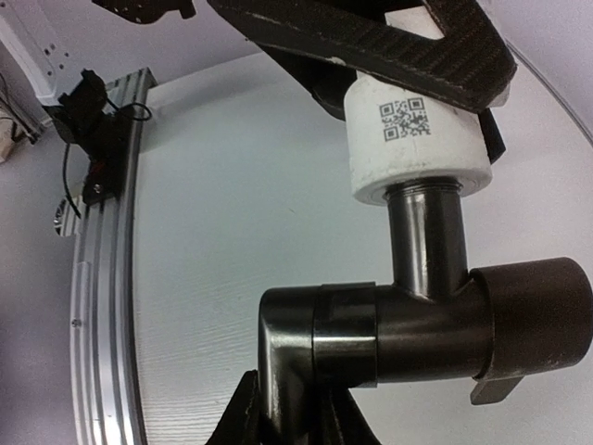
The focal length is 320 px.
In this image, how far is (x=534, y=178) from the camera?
1.098 feet

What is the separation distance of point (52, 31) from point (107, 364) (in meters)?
0.405

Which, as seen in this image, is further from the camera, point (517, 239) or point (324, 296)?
point (517, 239)

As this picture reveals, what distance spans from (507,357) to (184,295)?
13.06 inches

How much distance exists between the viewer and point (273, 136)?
1.417 feet

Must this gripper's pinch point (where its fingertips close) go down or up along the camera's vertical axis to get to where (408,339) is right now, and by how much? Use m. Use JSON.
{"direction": "up", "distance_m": 0.022}

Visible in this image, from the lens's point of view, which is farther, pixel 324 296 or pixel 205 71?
pixel 205 71

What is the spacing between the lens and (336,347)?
0.240ft

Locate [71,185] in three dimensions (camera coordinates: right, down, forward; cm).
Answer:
(-37.0, -6.3, 45.4)

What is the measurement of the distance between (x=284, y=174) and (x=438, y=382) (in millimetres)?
294

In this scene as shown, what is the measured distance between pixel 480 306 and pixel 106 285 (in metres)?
0.402

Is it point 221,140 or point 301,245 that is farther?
point 221,140

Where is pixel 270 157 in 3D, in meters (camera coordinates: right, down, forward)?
(-0.026, -0.087, 0.415)

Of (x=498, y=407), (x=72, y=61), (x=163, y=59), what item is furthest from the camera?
(x=163, y=59)

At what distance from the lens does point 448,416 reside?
0.782ft

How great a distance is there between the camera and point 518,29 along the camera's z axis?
0.448m

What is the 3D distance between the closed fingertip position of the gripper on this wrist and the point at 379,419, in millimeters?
220

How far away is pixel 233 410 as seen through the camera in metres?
0.069

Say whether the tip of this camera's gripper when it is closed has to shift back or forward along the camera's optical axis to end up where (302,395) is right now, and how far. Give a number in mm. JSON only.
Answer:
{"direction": "back", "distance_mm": 21}

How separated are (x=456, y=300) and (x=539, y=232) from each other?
1.123 ft

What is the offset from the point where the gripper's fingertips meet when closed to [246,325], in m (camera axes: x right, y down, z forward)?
(-0.048, 0.055, 0.222)

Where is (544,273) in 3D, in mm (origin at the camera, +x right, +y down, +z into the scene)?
(74, 15, 71)

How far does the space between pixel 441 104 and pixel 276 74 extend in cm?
48.7

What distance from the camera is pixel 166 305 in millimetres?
340

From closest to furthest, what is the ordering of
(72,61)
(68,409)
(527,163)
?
(68,409), (72,61), (527,163)

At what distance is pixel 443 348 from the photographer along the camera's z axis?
71mm

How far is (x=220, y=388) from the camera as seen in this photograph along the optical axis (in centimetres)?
28.8
